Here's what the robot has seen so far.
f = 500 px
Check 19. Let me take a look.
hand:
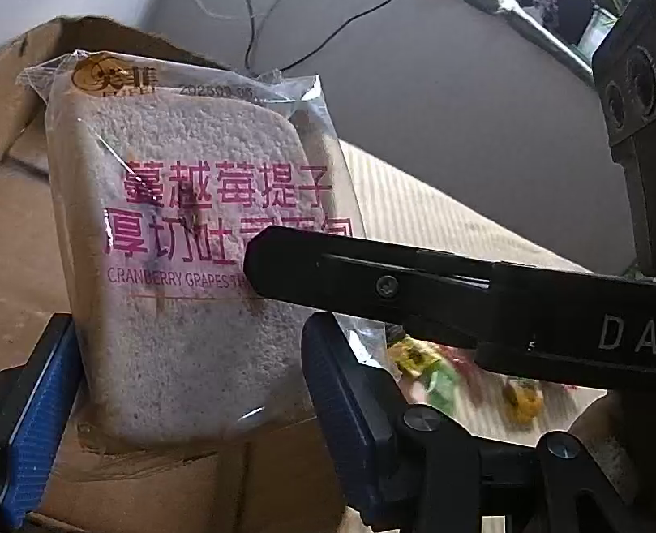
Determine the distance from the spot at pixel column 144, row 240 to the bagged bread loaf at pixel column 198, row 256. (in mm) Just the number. 14
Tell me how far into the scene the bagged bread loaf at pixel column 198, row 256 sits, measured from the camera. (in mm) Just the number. 124
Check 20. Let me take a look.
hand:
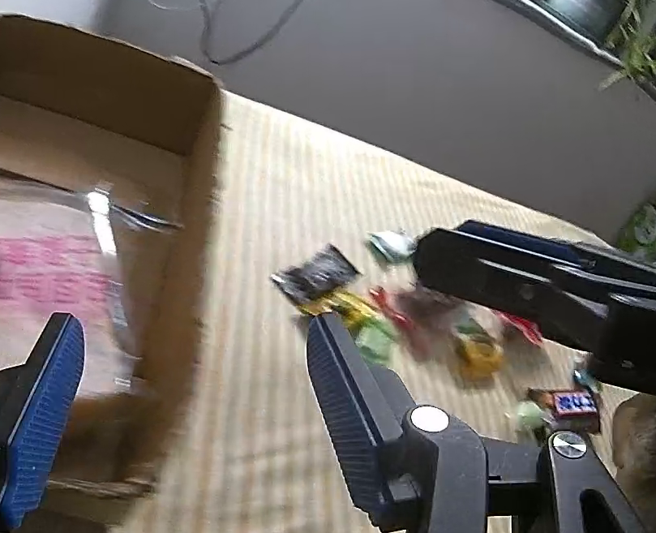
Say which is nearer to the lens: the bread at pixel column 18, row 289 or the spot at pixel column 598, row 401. bread at pixel column 18, row 289
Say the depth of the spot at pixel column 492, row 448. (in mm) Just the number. 80
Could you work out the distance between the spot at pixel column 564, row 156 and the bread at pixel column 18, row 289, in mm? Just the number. 983
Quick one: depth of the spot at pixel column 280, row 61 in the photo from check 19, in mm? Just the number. 713
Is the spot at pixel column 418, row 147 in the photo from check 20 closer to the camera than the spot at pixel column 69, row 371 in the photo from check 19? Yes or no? no
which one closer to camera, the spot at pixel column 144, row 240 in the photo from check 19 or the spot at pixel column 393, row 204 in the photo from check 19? spot at pixel column 144, row 240 in the photo from check 19
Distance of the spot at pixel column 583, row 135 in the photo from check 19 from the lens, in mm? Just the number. 835
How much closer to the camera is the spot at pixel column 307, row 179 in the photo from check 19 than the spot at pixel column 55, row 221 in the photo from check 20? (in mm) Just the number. 27
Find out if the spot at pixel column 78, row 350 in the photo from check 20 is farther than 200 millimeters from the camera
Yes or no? no
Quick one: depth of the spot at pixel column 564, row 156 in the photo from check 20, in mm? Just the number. 908
